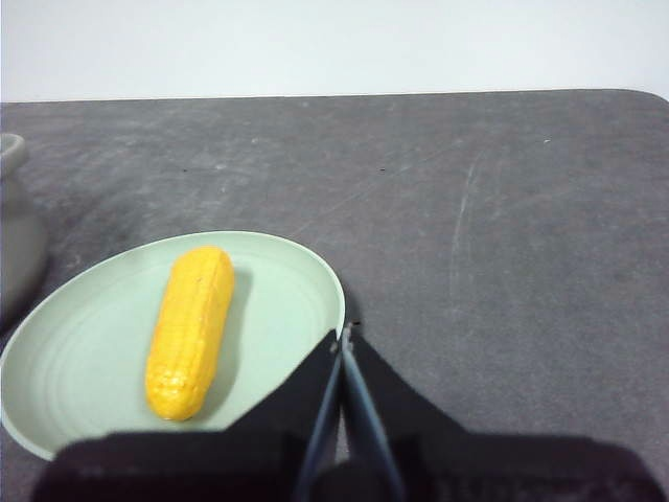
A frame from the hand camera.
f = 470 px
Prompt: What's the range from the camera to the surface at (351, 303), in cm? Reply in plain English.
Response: Seen from the camera, the surface at (351, 303) lies at a depth of 32.8 centimetres.

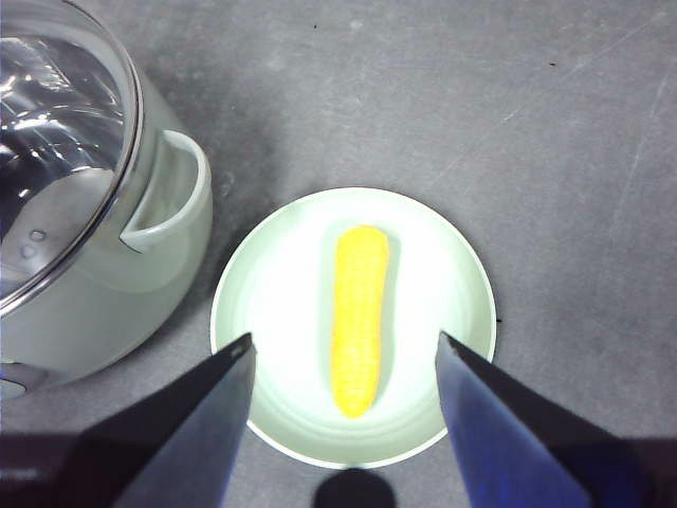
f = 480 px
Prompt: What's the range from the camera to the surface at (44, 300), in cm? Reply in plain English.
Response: Seen from the camera, the surface at (44, 300) lies at a depth of 24.5 centimetres.

